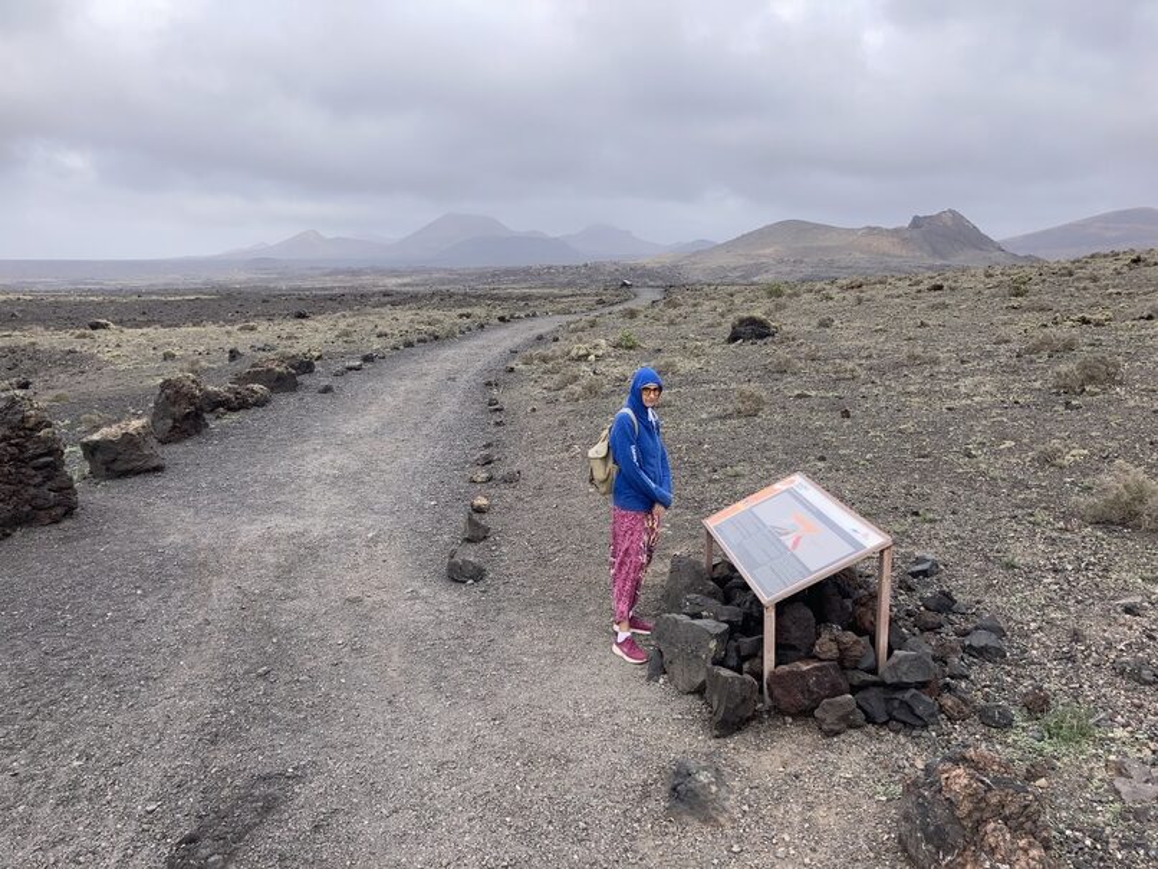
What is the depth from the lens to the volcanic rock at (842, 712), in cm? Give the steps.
Edge pixels: (815, 723), (858, 708)
Physical span parallel to the image plane ≈ 31.7 cm
Span in pixels = sqrt((858 - 815)^2 + (723 - 708)^2) = 46 px
Focal length ≈ 750 px
Distance from the camera = focal length * physical span / span in pixels = 750 * 31.7 / 46 = 516.8 cm
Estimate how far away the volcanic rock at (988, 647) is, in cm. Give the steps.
Edge pixels: (964, 639), (1007, 652)
Physical span parallel to the image plane ≈ 34.5 cm
Span in pixels = sqrt((1007 - 964)^2 + (652 - 639)^2) = 45 px
Distance from the camera = focal length * physical span / span in pixels = 750 * 34.5 / 45 = 575.0 cm
